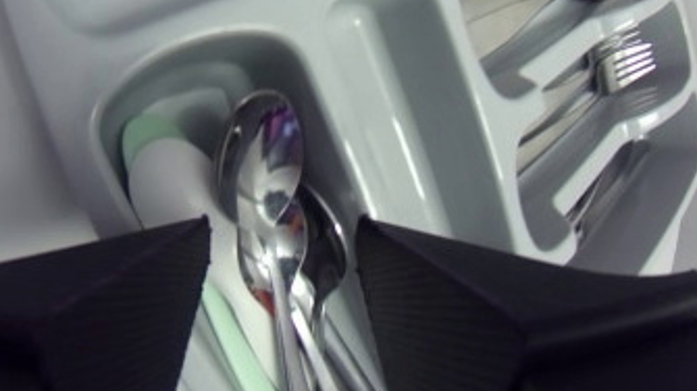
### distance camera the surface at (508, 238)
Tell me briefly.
Roughly 167 mm from the viewpoint.

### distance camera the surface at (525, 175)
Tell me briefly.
Roughly 230 mm from the viewpoint.

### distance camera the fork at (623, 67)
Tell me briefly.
Roughly 271 mm from the viewpoint.

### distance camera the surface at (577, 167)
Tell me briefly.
Roughly 230 mm from the viewpoint.

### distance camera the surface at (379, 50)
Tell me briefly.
Roughly 161 mm from the viewpoint.

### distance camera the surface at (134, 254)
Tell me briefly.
Roughly 84 mm from the viewpoint.

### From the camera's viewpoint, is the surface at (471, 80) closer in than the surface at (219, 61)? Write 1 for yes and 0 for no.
0

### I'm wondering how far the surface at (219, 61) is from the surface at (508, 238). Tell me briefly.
Roughly 117 mm in a straight line.

